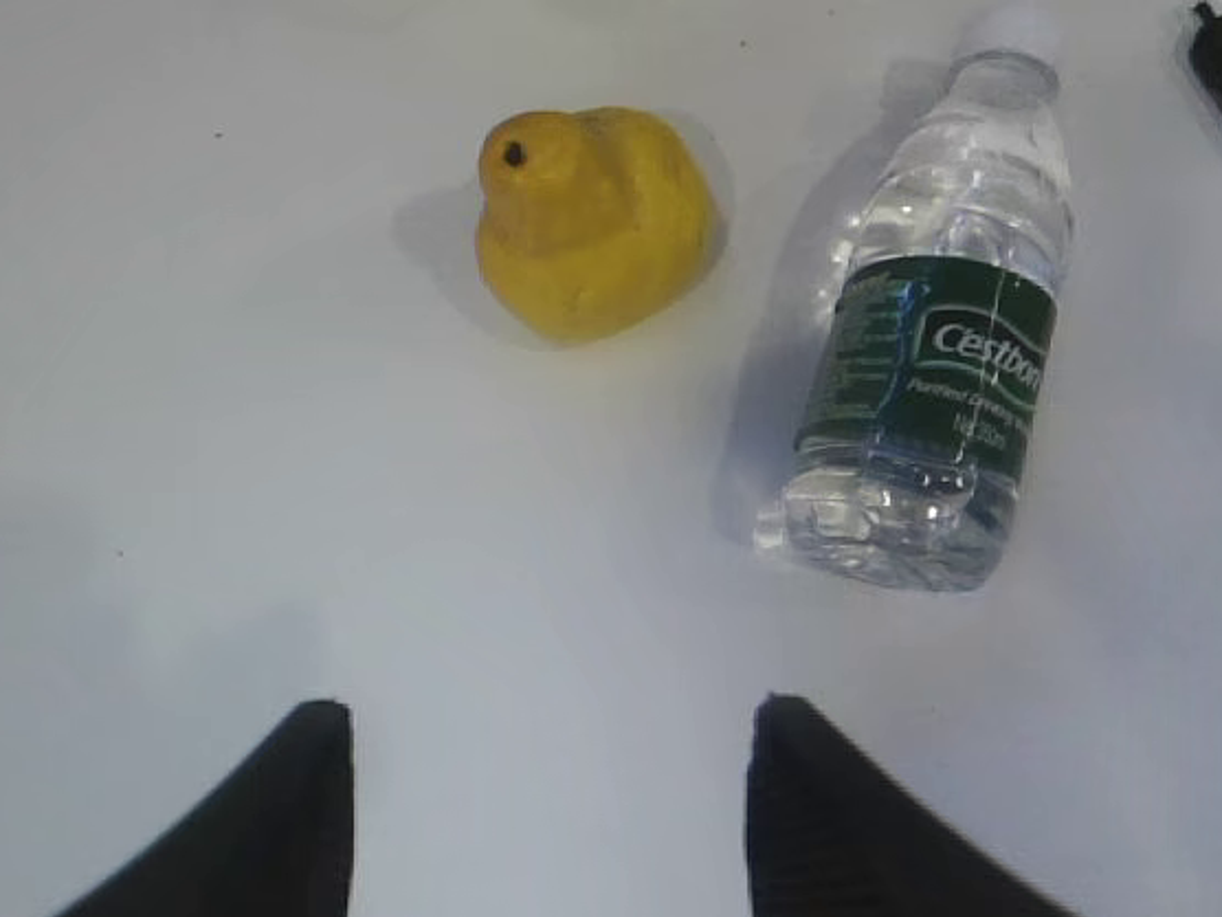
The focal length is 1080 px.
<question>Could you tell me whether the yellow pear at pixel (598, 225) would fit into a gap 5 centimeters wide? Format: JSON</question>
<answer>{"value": false}</answer>
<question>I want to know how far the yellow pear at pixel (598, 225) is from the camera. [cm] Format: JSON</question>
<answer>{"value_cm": 31.2}</answer>
